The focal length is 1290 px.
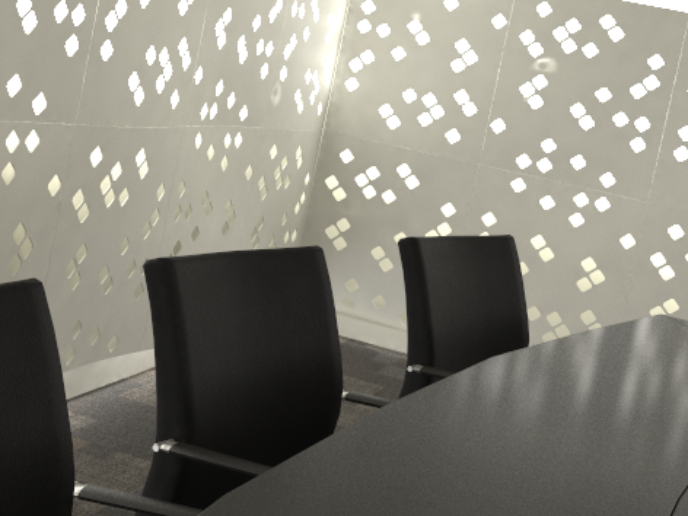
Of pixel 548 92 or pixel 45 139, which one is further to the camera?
pixel 548 92

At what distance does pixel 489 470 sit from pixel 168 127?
226 cm

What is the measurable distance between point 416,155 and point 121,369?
1.41 m

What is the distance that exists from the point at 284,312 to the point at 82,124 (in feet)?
4.46

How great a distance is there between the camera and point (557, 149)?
4.48 meters

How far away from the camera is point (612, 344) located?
2.22 meters

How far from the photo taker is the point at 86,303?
10.9 ft

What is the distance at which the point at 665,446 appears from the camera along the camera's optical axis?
1.62 meters

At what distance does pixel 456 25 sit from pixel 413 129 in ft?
1.31

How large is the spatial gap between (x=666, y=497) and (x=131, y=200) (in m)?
2.22

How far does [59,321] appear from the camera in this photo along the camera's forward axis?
3.22 meters

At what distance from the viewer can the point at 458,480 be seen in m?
1.32

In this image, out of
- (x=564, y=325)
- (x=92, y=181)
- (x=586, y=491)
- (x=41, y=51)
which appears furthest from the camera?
(x=564, y=325)

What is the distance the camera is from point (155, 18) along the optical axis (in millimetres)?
3263

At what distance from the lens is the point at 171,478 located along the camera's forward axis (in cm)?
162

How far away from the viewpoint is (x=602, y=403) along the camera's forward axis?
178 cm

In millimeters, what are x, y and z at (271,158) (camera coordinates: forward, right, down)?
(4468, -250, -347)

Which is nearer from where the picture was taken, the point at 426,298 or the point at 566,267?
the point at 426,298

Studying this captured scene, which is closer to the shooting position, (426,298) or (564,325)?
(426,298)

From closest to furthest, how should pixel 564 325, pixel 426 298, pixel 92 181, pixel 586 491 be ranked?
pixel 586 491, pixel 426 298, pixel 92 181, pixel 564 325

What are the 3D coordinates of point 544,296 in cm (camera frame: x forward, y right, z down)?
(452, 70, 13)

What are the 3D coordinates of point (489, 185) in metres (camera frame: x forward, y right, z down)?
(4.55, 0.51, -0.26)

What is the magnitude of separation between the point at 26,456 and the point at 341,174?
346 centimetres
